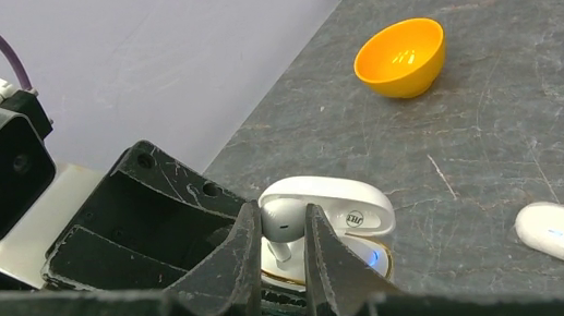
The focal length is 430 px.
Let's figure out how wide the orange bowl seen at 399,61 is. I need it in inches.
4.3 in
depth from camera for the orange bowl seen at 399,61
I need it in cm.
54.5 cm
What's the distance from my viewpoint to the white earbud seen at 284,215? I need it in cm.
14.9 cm
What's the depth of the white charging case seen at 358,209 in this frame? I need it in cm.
15.7 cm
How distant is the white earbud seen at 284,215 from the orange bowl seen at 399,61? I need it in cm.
44.3 cm
